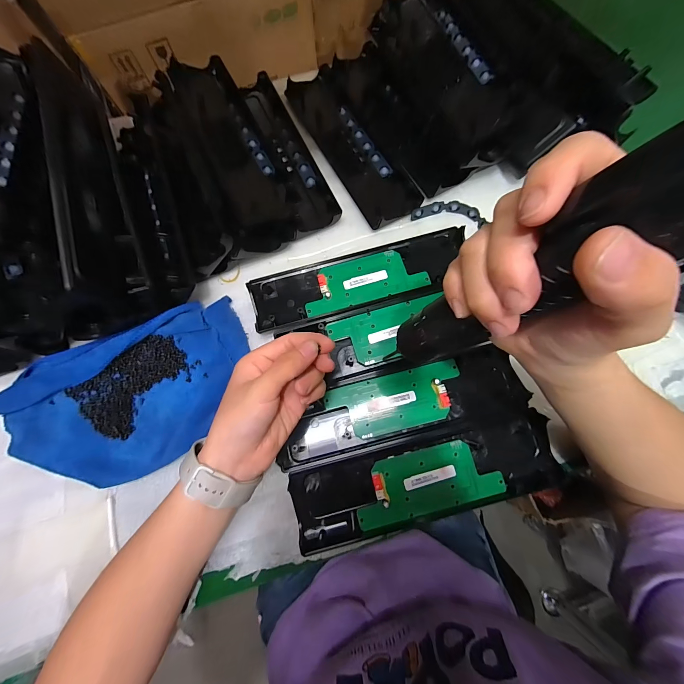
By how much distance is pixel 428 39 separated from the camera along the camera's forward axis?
38.6 cm

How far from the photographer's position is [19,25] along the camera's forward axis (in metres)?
0.712

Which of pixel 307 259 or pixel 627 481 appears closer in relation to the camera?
pixel 627 481

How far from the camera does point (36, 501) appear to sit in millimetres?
292

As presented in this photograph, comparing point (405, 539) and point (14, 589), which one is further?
point (405, 539)

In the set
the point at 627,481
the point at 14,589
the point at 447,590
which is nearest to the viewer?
the point at 627,481

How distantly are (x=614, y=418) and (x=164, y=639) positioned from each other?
0.365 m

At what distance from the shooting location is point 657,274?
9.4 cm

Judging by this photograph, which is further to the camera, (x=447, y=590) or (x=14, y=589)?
(x=447, y=590)

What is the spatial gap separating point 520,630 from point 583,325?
26.7 centimetres

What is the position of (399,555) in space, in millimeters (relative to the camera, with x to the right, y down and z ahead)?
(72, 266, 381)

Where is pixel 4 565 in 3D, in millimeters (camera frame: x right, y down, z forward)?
(-303, 200, 275)

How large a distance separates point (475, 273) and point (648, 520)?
0.258 meters

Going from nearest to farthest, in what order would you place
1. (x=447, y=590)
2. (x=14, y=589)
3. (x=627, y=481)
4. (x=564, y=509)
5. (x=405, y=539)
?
(x=627, y=481)
(x=14, y=589)
(x=447, y=590)
(x=405, y=539)
(x=564, y=509)

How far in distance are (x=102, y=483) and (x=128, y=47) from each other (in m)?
0.942

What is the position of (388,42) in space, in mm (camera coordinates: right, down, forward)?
(63, -406, 415)

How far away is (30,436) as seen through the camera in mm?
302

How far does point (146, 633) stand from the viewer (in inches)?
8.86

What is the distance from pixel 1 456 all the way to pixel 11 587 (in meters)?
0.116

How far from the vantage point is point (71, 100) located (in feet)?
0.953

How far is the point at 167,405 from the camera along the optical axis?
0.313 metres

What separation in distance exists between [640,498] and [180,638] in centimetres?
40.3

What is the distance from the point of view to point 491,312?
0.465 ft
